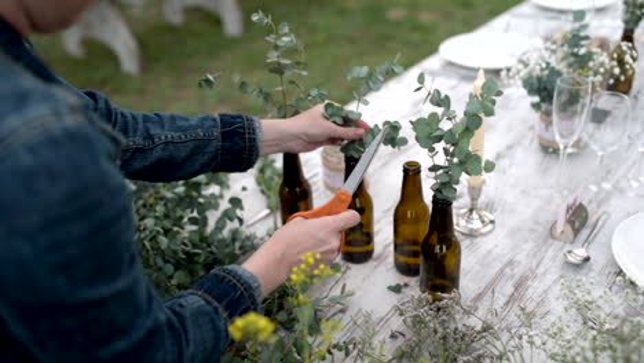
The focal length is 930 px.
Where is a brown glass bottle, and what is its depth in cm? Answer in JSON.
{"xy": [410, 222], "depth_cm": 170.3}
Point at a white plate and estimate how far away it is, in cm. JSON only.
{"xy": [485, 50], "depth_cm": 242.8}
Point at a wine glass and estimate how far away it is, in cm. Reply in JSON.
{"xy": [569, 114], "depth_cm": 183.7}
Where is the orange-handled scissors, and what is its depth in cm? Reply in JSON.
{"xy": [347, 187], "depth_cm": 153.2}
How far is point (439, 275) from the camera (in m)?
1.599
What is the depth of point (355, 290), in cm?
165.6
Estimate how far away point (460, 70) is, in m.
2.412
